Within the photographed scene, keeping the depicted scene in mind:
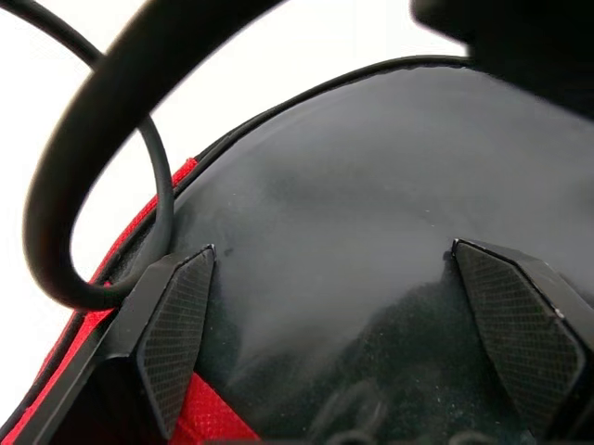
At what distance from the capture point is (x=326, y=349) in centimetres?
9.2

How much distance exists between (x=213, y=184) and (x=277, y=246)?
32 millimetres

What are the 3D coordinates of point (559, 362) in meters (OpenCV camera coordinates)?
(0.045, 0.024, 0.061)

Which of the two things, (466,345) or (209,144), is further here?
(209,144)

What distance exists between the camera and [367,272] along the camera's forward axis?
0.339 feet

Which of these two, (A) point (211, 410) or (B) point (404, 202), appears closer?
(A) point (211, 410)

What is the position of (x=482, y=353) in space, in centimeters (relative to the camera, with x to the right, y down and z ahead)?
(4.6, 3.2, 8.7)

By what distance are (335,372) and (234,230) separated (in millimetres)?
51

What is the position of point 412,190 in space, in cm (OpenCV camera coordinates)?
(3.9, -1.0, 11.8)

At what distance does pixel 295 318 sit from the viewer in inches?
3.84

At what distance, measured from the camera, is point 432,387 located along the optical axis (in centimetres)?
8.5

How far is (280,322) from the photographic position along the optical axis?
97 mm

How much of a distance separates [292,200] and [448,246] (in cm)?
4.9

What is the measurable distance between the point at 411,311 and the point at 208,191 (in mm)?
73

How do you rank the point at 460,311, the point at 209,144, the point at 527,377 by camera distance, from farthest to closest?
the point at 209,144 > the point at 460,311 > the point at 527,377

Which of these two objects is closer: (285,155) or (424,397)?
(424,397)

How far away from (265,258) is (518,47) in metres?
0.08

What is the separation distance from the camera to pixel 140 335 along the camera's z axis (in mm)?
61

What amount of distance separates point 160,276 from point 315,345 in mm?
43

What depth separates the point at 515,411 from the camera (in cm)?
7.9

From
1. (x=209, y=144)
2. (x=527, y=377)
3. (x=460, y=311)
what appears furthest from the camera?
(x=209, y=144)

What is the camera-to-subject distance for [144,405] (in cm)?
6.3

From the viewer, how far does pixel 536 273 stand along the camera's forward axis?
7.3 cm
